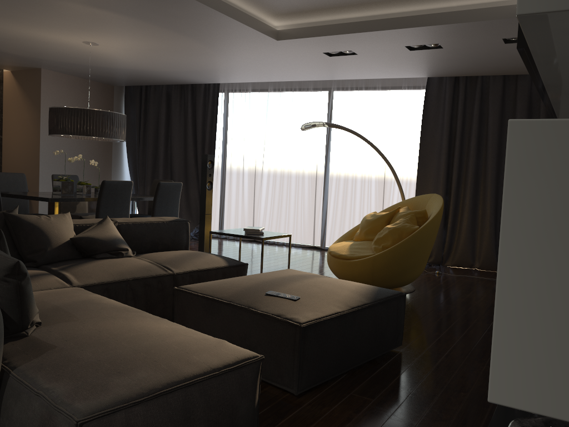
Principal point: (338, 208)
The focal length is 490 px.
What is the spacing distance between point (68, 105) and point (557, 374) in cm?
880

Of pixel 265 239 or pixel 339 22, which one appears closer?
pixel 265 239

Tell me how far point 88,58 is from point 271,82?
103 inches

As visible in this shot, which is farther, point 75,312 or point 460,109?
point 460,109

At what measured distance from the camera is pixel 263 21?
504 centimetres

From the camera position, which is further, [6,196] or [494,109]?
[494,109]

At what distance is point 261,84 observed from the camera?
788cm

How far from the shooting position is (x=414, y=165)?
700 centimetres

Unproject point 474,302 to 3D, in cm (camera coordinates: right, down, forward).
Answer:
(129, 90, 466)

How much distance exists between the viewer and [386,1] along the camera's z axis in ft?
14.2

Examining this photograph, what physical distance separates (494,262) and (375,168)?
84.8 inches

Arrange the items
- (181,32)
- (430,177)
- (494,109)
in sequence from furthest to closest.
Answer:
1. (430,177)
2. (494,109)
3. (181,32)

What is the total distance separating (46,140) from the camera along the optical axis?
738 centimetres

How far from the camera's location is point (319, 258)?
267 inches

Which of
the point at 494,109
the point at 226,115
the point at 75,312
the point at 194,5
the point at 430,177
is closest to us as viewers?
the point at 75,312

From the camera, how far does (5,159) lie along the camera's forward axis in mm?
7701

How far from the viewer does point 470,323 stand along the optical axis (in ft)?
12.9

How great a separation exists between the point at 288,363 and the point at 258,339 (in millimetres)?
215

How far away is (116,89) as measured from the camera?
851 centimetres

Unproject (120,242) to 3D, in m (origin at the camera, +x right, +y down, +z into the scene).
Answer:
(-1.60, 0.25, 3.58)

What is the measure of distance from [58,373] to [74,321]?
49 centimetres

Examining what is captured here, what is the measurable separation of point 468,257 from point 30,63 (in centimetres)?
667

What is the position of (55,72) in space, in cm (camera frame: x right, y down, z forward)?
(-430, -208, 744)
